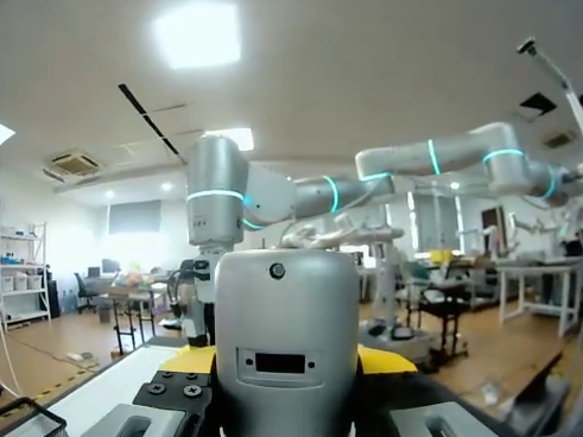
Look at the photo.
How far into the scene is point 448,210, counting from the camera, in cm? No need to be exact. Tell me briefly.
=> The depth is 461 cm.
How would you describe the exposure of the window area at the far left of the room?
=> Bright and overexposed
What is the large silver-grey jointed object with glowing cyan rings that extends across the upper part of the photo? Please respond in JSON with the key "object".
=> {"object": "robot arm"}
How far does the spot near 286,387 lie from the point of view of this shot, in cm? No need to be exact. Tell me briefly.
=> I'd estimate 6 cm.
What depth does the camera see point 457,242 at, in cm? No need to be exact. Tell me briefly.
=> 449 cm from the camera.
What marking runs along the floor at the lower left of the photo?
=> Yellow and black striped tape
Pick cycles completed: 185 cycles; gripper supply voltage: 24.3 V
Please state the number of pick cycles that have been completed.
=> 185 cycles
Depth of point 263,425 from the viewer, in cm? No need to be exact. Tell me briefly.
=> Depth: 6 cm.
